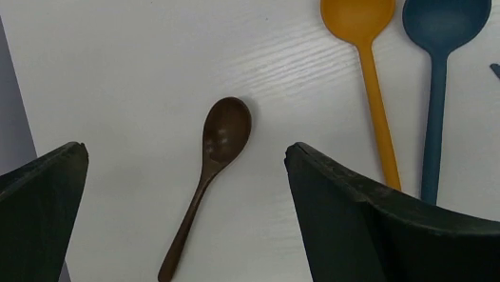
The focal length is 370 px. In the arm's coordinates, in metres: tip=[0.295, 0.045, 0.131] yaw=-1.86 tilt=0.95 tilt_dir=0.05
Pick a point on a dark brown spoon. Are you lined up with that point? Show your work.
Dark brown spoon: pixel (226, 132)
Going straight down, the gripper lands at: (262, 125)
Gap right in the image ≈ -0.019 m
Gap up in the image ≈ -0.005 m
Image right, in the arm's axes = (cos(yaw), sin(yaw)) = (cos(-1.86), sin(-1.86)) = (-0.285, -0.958)
Image up, in the arm's axes = (-sin(yaw), cos(yaw)) = (0.958, -0.285)
Move = gap right × image right + gap up × image up = -0.019 × (-0.285, -0.958) + (-0.005) × (0.958, -0.285) = (0.001, 0.020) m
New position = tip + move = (0.295, 0.045) + (0.001, 0.020) = (0.296, 0.065) m
Length of the move = √(0.001² + 0.020²) = 0.02002 m
Lined up (within 0.02 m)? 0.02002 ≥ 0.02, so no
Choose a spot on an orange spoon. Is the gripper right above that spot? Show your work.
Orange spoon: pixel (357, 1)
Going straight down, the gripper lands at: (262, 125)
Gap right in the image ≈ 0.062 m
Gap up in the image ≈ 0.076 m
Image right, in the arm's axes = (cos(yaw), sin(yaw)) = (cos(-1.86), sin(-1.86)) = (-0.285, -0.958)
Image up, in the arm's axes = (-sin(yaw), cos(yaw)) = (0.958, -0.285)
Move = gap right × image right + gap up × image up = 0.062 × (-0.285, -0.958) + 0.076 × (0.958, -0.285) = (0.055, -0.081) m
New position = tip + move = (0.295, 0.045) + (0.055, -0.081) = (0.350, -0.036) m
Length of the move = √(0.055² + (-0.081)²) = 0.098 m
Lined up (within 0.02 m)? 0.098 ≥ 0.02, so no
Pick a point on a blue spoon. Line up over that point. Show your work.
Blue spoon: pixel (448, 6)
Going straight down, the gripper lands at: (262, 125)
Gap right in the image ≈ 0.108 m
Gap up in the image ≈ 0.069 m
Image right, in the arm's axes = (cos(yaw), sin(yaw)) = (cos(-1.86), sin(-1.86)) = (-0.285, -0.958)
Image up, in the arm's axes = (-sin(yaw), cos(yaw)) = (0.958, -0.285)
Move = gap right × image right + gap up × image up = 0.108 × (-0.285, -0.958) + 0.069 × (0.958, -0.285) = (0.035, -0.123) m
New position = tip + move = (0.295, 0.045) + (0.035, -0.123) = (0.330, -0.078) m
Length of the move = √(0.035² + (-0.123)²) = 0.128 m
Lined up before moving (within 0.02 m)? 0.128 ≥ 0.02, so no
